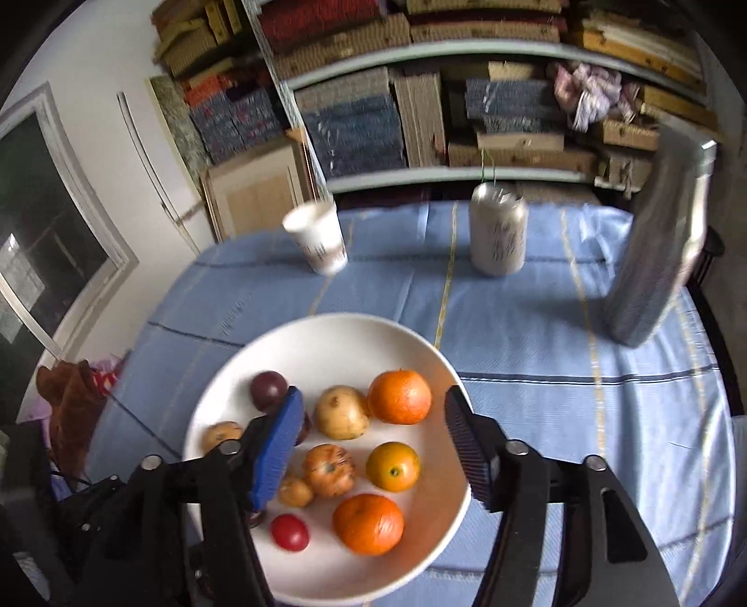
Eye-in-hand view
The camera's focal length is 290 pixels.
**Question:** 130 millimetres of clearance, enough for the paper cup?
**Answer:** yes

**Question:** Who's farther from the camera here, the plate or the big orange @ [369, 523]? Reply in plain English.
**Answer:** The farther one is the plate.

